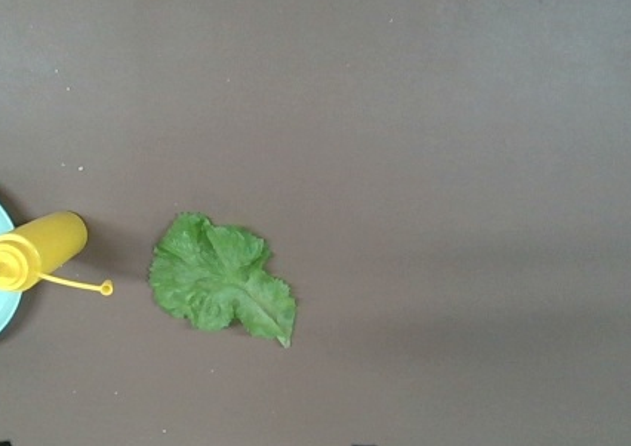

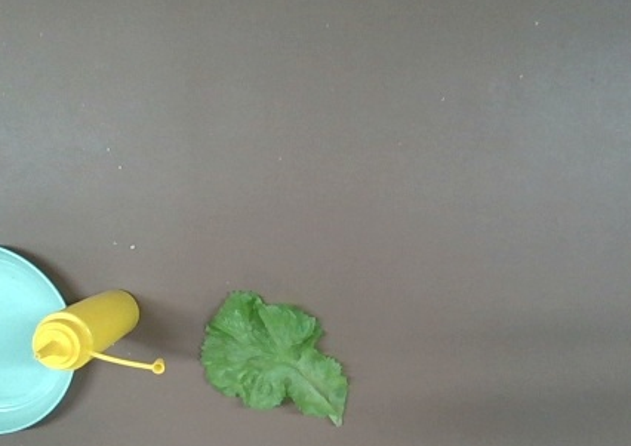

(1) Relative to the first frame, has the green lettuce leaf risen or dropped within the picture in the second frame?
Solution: dropped
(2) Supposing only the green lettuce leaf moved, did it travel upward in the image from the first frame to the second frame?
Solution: no
